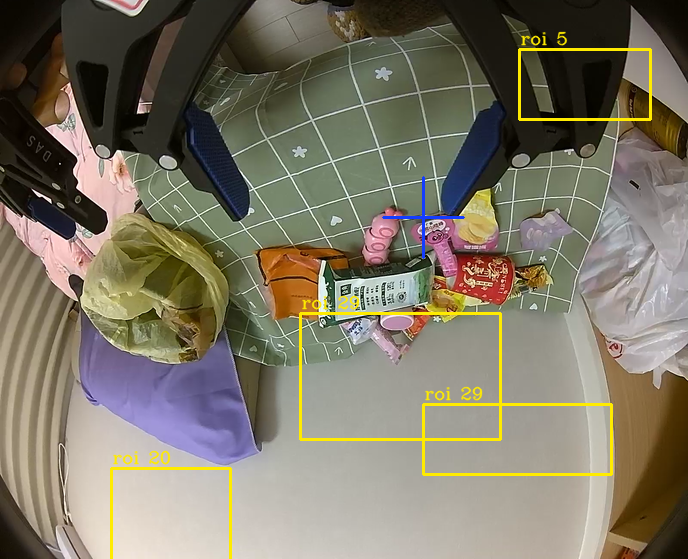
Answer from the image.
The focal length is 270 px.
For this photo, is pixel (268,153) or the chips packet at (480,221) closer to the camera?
pixel (268,153)
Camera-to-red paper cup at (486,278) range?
28.8 centimetres
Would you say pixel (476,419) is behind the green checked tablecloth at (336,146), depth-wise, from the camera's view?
yep
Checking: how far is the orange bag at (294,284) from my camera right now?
32.8 centimetres
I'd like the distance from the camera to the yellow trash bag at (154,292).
24.8 centimetres
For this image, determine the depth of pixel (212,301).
31.9 centimetres
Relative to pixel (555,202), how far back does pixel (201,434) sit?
12.7 centimetres
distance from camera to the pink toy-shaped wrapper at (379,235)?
27.1 centimetres
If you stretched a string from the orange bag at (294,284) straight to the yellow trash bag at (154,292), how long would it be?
17.6 centimetres
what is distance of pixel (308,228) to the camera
29.3 centimetres
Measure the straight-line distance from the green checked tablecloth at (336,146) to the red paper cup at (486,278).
22.4 centimetres
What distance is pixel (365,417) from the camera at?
39.7 centimetres
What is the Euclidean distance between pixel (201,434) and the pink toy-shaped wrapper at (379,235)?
46.8 centimetres
